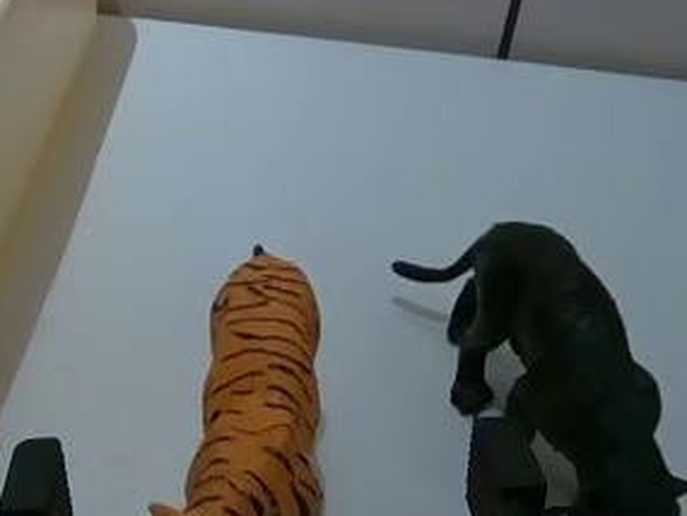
Query: What is the distance between the camera and the orange tiger toy at (249, 427)?
Options: 0.686 metres | 0.451 metres | 0.195 metres | 0.297 metres
Result: 0.195 metres
Query: What is the distance between the camera and point (680, 66)?
Options: 0.640 metres | 0.408 metres | 1.002 metres
Result: 0.408 metres
Query: What is the distance between the camera and the black panther toy at (574, 365)?
Options: 0.340 metres | 0.206 metres | 0.125 metres
Result: 0.206 metres
Query: What is the distance between the camera and point (599, 425)?
Options: 0.378 metres | 1.380 metres | 0.722 metres | 0.198 metres
Result: 0.198 metres
Query: What is the distance between the camera and point (512, 264)?
Options: 0.223 metres | 0.388 metres
Result: 0.223 metres
Query: What is the distance between the camera and point (307, 189)?
Options: 0.325 metres | 0.150 metres | 0.701 metres
Result: 0.325 metres
Query: How far is point (401, 71) from me, looking through this camera?
Options: 0.180 metres | 0.384 metres
Result: 0.384 metres
Query: What's the depth to point (637, 25)?
Options: 0.819 metres | 0.569 metres | 0.275 metres | 0.396 metres
Result: 0.396 metres
